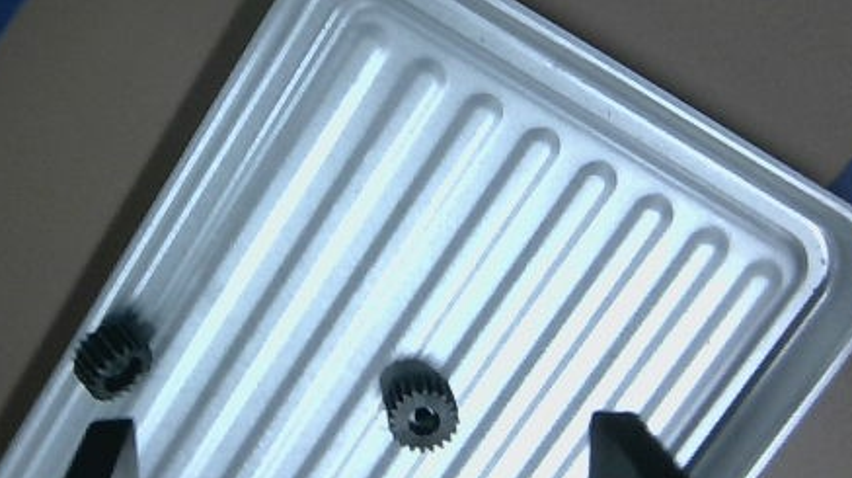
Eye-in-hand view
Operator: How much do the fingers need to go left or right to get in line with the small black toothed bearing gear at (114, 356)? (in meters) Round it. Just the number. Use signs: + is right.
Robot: -0.06
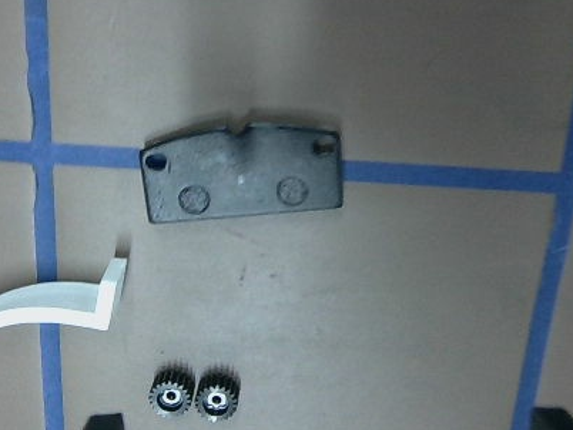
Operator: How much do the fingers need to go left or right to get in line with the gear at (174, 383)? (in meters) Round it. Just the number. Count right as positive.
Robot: -0.06
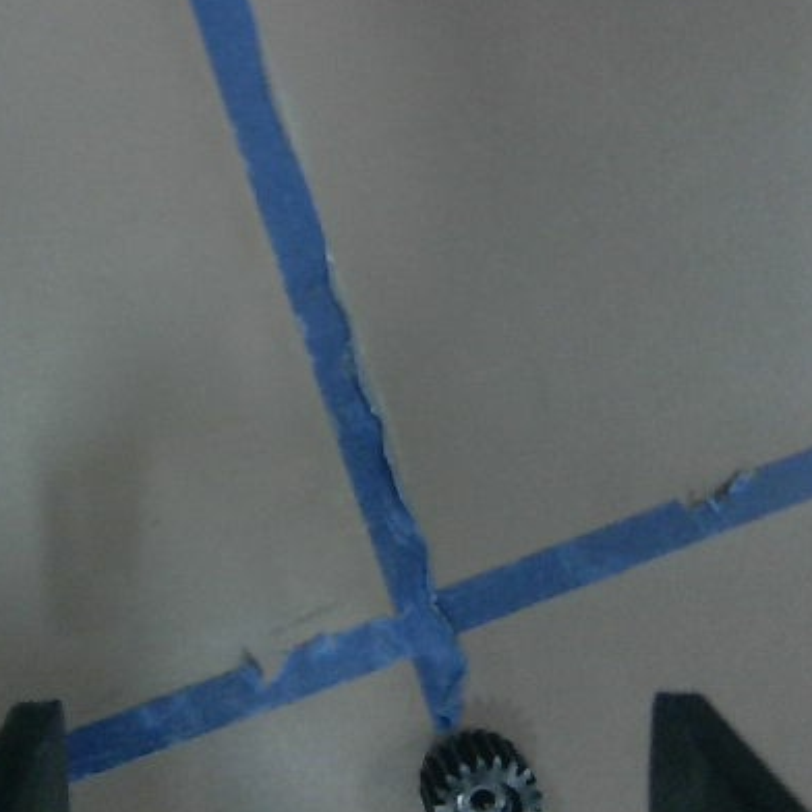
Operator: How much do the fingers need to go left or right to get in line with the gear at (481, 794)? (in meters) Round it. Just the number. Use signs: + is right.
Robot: 0.03
